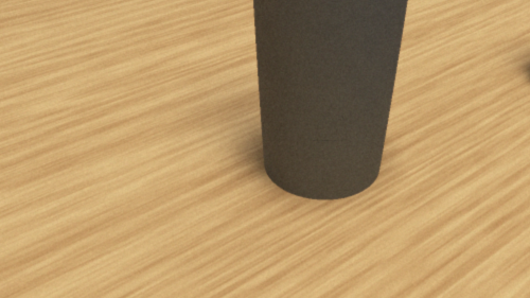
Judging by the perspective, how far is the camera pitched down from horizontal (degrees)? 36
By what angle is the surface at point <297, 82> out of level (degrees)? 87
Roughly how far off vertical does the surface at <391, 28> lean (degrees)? 3
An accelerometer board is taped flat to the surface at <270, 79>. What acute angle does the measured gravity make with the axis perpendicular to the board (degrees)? 87
